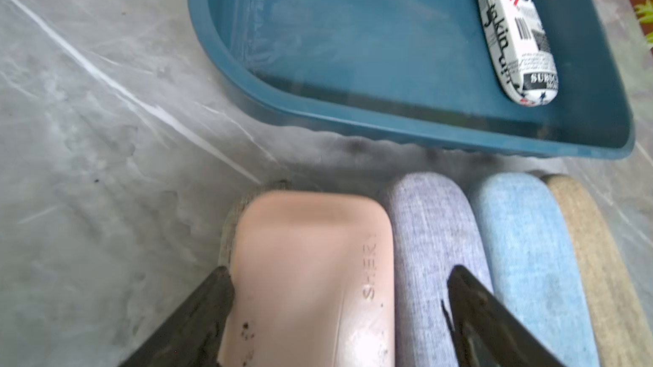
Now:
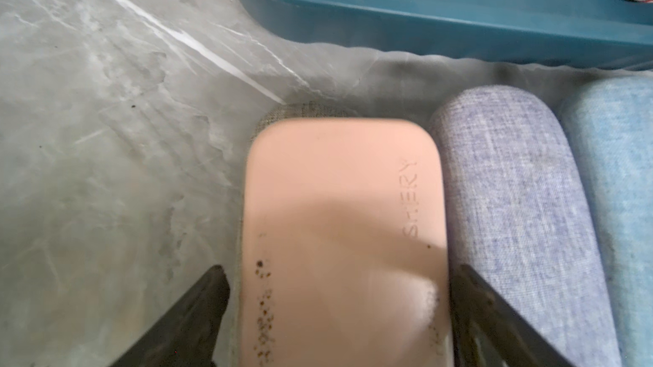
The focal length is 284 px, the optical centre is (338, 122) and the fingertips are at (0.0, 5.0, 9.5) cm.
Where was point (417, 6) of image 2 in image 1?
[379, 119]
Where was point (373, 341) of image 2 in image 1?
out of view
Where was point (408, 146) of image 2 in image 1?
[370, 220]
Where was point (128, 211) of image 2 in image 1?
[78, 298]
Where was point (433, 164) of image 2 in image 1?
[388, 236]
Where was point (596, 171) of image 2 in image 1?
[492, 244]
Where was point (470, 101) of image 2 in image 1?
[410, 185]
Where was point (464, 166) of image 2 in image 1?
[406, 239]
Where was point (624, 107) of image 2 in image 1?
[508, 195]
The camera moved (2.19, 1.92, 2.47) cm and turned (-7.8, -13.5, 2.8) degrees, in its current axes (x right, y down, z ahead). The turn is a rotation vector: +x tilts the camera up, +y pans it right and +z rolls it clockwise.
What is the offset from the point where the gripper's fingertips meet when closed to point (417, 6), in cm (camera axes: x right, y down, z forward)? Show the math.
In image 1: (379, 119)
Lens distortion: small, but non-square pixels can throw off triangulation
Depth ≈ 10.4 cm
Right of the camera ≈ 2.9 cm
Down from the camera ≈ -4.0 cm
Offset = (right, down, depth) - fingertips = (2.9, -4.0, 10.4) - (0.0, 5.0, 9.5) = (2.9, -9.0, 0.9) cm
Between the fingers? no
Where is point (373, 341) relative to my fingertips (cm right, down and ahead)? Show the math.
In image 1: out of view, so can't triangulate
Depth ≈ 7.8 cm
Right of the camera ≈ 0.9 cm
Down from the camera ≈ 5.6 cm
Offset = (right, down, depth) - fingertips = (0.9, 5.6, 7.8) - (0.0, 5.0, 9.5) = (0.9, 0.6, -1.7) cm
Between the fingers? yes
